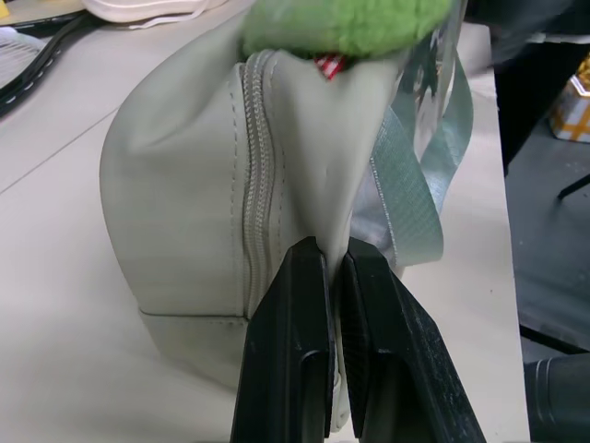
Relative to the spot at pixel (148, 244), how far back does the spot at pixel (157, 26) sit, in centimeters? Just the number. 41.4
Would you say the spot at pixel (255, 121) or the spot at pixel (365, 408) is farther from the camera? spot at pixel (255, 121)
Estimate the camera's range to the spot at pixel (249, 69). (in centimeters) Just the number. 9.8
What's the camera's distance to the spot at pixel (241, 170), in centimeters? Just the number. 10.3
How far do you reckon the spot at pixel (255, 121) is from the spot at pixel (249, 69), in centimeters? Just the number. 1.4
